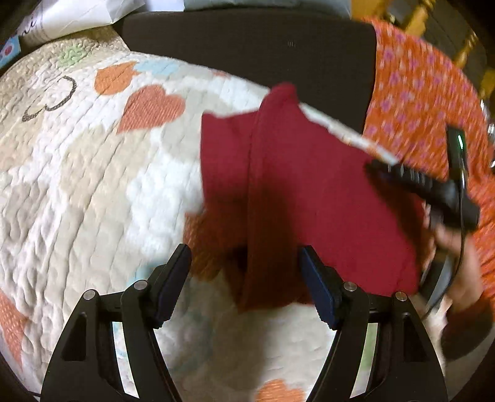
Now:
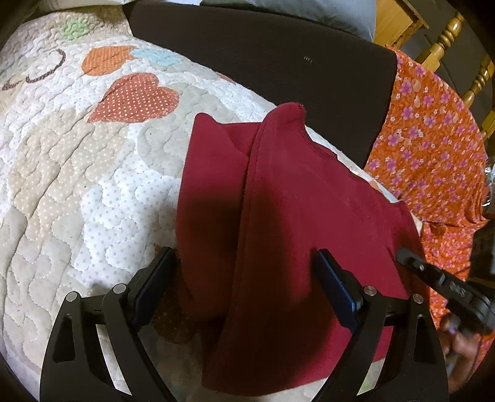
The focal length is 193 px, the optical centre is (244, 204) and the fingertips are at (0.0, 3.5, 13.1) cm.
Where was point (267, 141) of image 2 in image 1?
[264, 127]
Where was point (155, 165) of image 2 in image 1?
[177, 157]
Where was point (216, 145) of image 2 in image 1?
[223, 135]
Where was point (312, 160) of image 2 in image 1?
[309, 138]
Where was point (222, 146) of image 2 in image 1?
[228, 135]
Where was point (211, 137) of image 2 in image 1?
[218, 130]
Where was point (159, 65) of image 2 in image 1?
[162, 75]
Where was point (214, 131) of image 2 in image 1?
[218, 125]
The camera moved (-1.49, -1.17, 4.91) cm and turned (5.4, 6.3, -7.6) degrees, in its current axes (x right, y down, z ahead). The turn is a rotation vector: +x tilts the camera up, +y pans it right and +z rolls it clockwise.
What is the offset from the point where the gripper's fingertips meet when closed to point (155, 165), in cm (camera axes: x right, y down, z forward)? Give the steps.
Same point in image 1: (177, 157)
Lens distortion: small
Corrected for the turn = (177, 157) rotated by (-5.4, -6.3, 7.6) degrees = (160, 164)
Shift in x = 160 − 155 = 5 px, too small to triangulate
Depth ≈ 14.3 cm
Right of the camera ≈ -7.3 cm
Down from the camera ≈ -3.2 cm
From the fingertips = (right, down, depth) − fingertips = (-7.3, -3.2, 14.3) − (0.0, 3.5, 13.1) = (-7.3, -6.7, 1.2) cm
If I closed now, would that point be between the fingertips? no
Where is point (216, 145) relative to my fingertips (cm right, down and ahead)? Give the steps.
Same point in image 1: (223, 135)
Lens distortion: small
Corrected for the turn = (223, 135) rotated by (-5.4, -6.3, 7.6) degrees = (210, 150)
Shift in x = 210 − 216 = -6 px, too small to triangulate
Depth ≈ 15.1 cm
Right of the camera ≈ -2.3 cm
Down from the camera ≈ -4.8 cm
From the fingertips = (right, down, depth) − fingertips = (-2.3, -4.8, 15.1) − (0.0, 3.5, 13.1) = (-2.3, -8.3, 2.0) cm
If I closed now, would that point be between the fingertips? no
